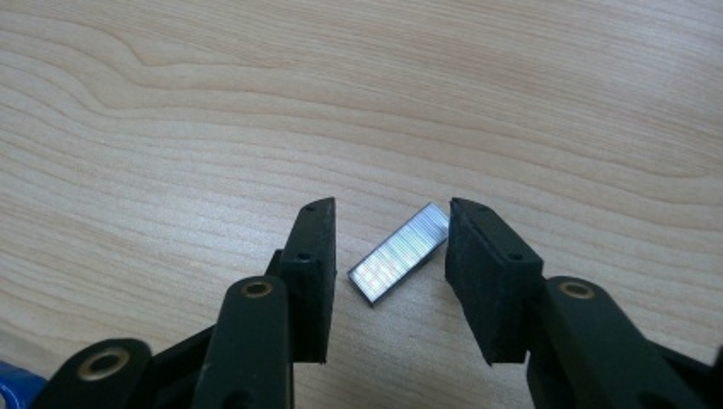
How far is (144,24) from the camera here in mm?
172

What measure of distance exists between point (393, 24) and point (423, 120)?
0.051m

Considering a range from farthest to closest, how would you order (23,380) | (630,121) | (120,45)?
(120,45) → (630,121) → (23,380)

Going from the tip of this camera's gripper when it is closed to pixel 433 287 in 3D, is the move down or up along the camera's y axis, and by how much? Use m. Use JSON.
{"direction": "down", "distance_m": 0.020}

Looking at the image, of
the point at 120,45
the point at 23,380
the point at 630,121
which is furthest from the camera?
the point at 120,45

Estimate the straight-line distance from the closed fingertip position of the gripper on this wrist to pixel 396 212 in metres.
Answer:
0.015

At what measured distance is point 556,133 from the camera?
13.4 centimetres

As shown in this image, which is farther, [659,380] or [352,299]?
[352,299]

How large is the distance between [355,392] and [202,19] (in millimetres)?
170

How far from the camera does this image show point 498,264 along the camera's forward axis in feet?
0.231

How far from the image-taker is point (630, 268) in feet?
0.374

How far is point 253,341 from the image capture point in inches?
2.22

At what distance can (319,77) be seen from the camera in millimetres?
152

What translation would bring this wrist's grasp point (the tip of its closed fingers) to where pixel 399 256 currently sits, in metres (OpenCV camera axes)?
(0.003, 0.009, 0.000)

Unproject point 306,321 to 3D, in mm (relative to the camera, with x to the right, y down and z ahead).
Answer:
(-11, 23, 74)

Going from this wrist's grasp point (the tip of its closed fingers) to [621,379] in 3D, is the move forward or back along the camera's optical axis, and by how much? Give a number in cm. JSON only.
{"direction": "back", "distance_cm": 6.4}

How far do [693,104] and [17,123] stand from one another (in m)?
0.266

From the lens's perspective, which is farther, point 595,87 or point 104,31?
point 104,31

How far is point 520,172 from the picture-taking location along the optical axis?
129 mm

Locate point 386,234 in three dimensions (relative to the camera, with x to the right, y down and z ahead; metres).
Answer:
(0.009, 0.010, 0.124)

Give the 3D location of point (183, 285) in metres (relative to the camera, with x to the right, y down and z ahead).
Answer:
(-0.059, 0.027, 0.123)

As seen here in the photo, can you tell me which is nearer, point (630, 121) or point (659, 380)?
point (659, 380)

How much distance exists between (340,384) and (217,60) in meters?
0.138

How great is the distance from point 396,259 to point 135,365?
7.3cm

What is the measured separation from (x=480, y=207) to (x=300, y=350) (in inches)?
2.07

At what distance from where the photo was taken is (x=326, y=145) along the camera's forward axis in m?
0.139

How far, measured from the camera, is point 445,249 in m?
0.121
